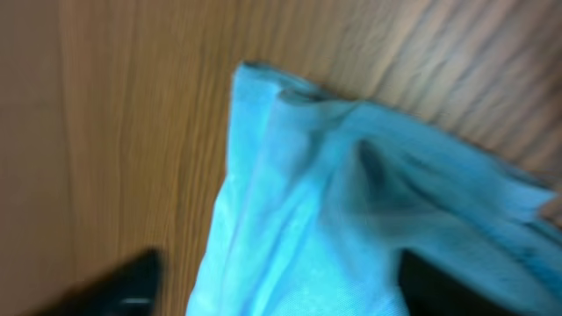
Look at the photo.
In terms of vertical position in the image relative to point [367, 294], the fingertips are further up.
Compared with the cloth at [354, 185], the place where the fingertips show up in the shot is lower.
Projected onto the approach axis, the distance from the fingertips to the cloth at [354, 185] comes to 5 centimetres.
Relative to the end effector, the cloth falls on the right.
